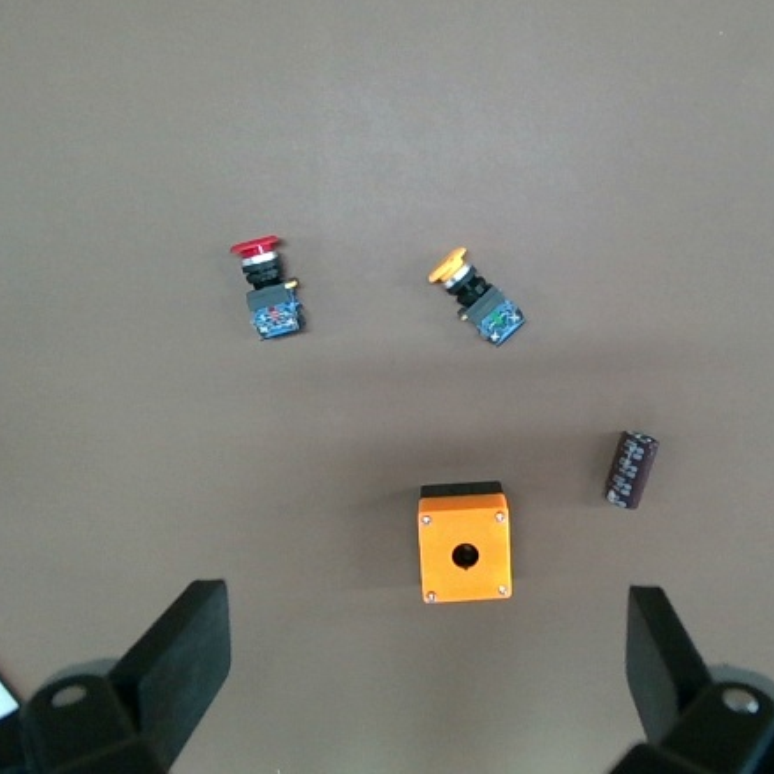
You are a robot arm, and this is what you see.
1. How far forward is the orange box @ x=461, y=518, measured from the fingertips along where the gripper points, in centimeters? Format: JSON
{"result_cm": 36.7}
